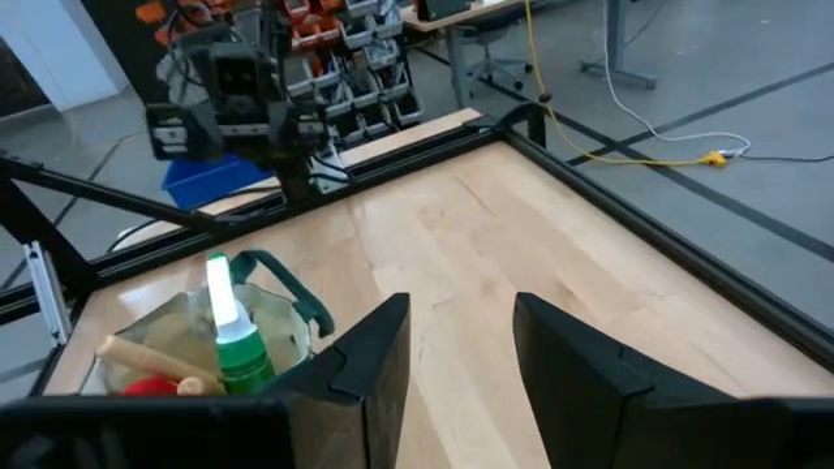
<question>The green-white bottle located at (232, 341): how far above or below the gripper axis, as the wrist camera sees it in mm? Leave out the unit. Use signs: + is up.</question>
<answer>-108</answer>
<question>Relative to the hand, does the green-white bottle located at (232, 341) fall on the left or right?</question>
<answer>left</answer>
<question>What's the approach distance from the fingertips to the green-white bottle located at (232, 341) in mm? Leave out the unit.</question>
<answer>140</answer>
